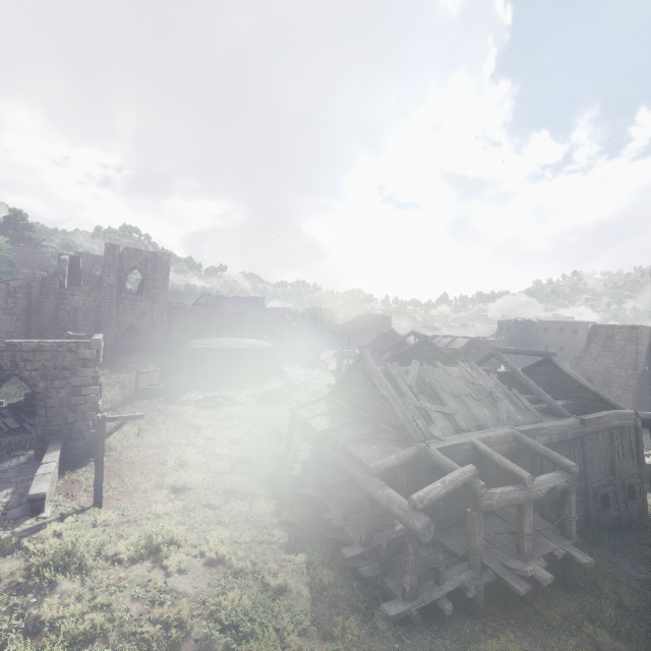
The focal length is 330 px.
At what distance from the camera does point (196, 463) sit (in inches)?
650

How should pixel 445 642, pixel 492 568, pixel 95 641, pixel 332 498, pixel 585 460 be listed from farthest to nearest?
pixel 585 460, pixel 332 498, pixel 492 568, pixel 445 642, pixel 95 641

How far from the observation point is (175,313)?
36.2 m

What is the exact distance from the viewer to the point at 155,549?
32.6ft

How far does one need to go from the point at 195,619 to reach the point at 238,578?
74.5 inches

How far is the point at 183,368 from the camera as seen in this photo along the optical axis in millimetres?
28844

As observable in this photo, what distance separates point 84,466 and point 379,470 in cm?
1324

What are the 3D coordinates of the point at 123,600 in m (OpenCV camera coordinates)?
(-4.89, 6.67, 7.89)

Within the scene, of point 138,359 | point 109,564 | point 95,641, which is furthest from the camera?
point 138,359

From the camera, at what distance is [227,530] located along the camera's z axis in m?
12.1

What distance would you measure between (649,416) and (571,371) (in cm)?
407

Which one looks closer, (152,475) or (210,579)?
(210,579)

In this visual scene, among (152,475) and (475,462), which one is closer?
(475,462)

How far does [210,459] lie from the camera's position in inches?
680

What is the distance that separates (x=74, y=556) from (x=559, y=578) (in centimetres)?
1614

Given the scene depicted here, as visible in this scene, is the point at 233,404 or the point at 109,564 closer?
the point at 109,564

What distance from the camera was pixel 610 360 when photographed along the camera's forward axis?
34.4 metres

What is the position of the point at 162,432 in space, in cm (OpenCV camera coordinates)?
(-984, 647, 1962)

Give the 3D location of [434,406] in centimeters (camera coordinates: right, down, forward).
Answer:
(491, 363, 1460)

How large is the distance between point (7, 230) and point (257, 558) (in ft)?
286

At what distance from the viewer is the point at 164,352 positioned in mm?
35125

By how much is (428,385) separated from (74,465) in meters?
16.9

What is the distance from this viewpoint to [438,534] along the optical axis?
1186 cm
